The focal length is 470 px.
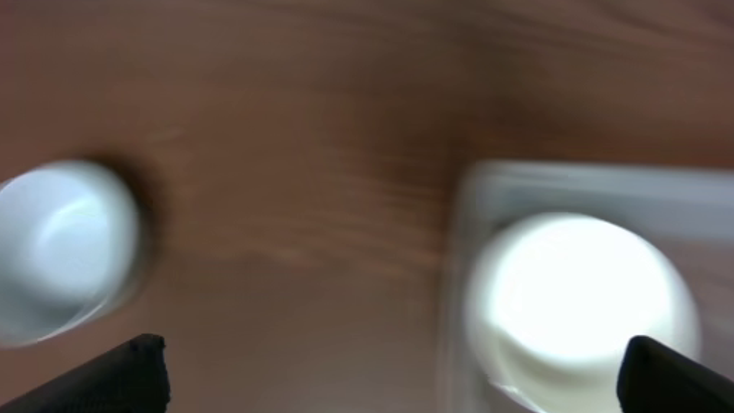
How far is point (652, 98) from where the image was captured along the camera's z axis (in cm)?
35.4

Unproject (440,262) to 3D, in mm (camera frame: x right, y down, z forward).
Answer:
(54, 41, 344)

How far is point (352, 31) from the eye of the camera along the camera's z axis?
396mm

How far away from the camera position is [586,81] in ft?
1.193

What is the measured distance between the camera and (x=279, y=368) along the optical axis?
33.9 centimetres

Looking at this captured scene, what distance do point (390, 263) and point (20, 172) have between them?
0.317 metres

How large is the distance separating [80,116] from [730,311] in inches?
20.75

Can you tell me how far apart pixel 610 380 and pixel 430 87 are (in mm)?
247

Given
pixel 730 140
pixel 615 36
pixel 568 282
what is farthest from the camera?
pixel 615 36

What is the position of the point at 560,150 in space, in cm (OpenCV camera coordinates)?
(14.9, -4.3, 35.3)

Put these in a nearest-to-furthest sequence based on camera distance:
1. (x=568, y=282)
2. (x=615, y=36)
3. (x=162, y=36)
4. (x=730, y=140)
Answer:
(x=568, y=282), (x=730, y=140), (x=615, y=36), (x=162, y=36)

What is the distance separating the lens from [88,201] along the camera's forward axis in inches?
15.09

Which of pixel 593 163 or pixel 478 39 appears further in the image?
pixel 478 39

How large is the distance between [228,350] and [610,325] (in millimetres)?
265

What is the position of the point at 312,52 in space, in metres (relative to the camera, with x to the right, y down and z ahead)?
(-0.046, -0.130, 0.396)

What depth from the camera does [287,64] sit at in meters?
0.396

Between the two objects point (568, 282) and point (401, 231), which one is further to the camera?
point (401, 231)

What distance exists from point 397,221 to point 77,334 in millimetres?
255

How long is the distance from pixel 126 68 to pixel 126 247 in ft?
0.523

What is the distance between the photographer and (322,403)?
0.330 metres

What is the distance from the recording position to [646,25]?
369mm

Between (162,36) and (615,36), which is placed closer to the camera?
(615,36)

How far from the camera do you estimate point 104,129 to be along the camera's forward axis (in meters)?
0.400
